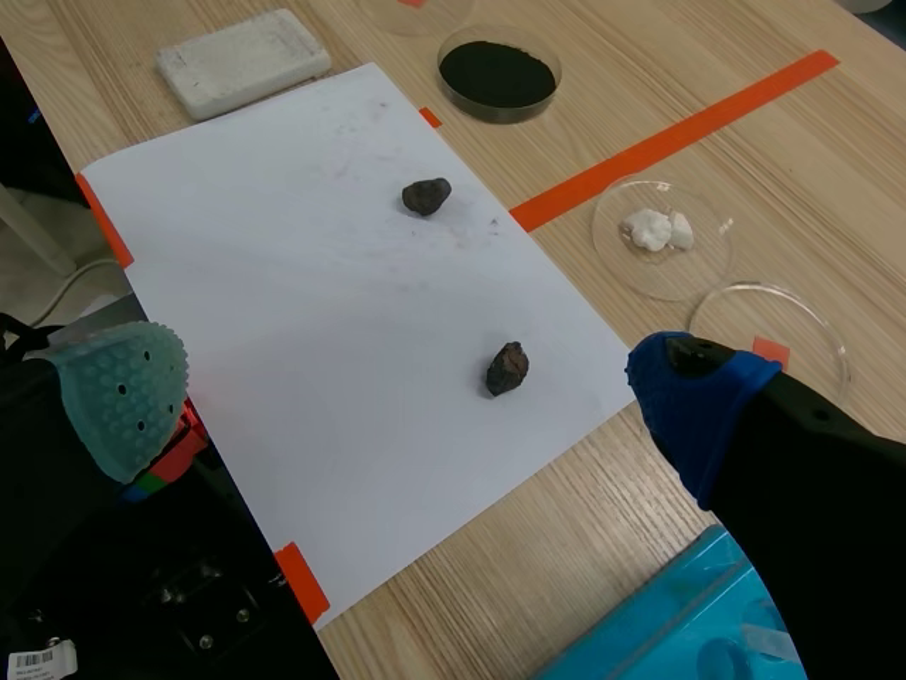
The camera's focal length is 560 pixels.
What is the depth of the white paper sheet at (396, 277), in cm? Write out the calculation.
Real size: about 20.6 cm
Edge pixels: (195, 402), (506, 210)
Size in pixels = sqrt((506 - 195)^2 + (402 - 210)^2) = 365 px
Distance = focal length * real size / size in pixels = 560 * 20.6 / 365 = 31.6 cm
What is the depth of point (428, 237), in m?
0.33
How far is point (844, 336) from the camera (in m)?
0.32
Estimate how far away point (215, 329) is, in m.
0.29
